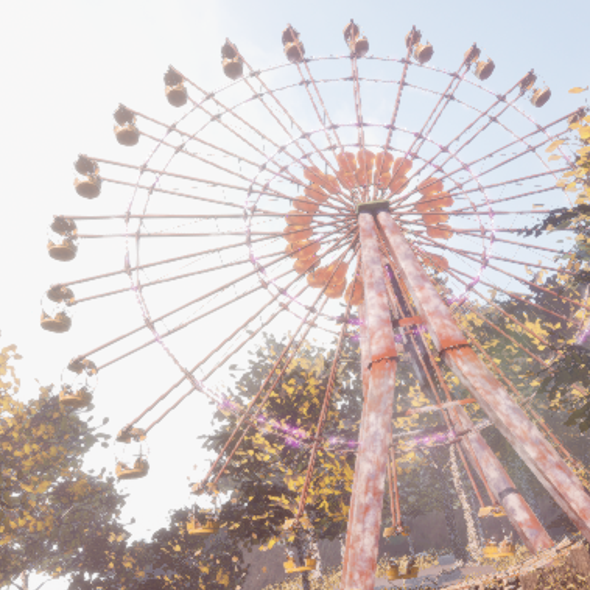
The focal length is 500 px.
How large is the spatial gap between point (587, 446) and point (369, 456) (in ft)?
115

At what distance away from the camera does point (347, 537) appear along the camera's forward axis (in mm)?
28393

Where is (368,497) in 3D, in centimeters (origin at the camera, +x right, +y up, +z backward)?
(358, -984, -2270)

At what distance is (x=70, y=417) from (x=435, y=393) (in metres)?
39.9

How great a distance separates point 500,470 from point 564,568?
25.3 feet

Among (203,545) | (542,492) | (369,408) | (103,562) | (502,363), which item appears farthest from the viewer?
(542,492)

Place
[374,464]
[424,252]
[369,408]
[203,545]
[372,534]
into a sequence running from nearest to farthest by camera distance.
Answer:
[372,534], [374,464], [369,408], [424,252], [203,545]

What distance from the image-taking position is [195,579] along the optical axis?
4100 centimetres

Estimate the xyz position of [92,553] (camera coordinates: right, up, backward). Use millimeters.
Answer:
(-20381, -26715, -50807)

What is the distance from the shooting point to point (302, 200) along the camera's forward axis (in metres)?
36.6

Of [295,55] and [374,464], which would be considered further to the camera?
[295,55]

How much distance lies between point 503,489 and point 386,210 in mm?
19938

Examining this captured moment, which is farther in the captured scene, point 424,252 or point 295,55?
point 295,55

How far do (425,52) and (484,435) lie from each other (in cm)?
3778

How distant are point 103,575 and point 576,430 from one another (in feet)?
172

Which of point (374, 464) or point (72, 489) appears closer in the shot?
point (374, 464)

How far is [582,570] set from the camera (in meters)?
22.1

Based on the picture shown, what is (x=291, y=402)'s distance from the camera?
38613 mm

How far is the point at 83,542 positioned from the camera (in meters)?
51.9

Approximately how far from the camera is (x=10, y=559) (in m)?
48.2

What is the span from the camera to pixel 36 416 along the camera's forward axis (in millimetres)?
52833

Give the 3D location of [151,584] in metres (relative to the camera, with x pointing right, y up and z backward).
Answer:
(-11.42, -23.63, -39.34)

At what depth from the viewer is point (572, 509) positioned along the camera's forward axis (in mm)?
21878
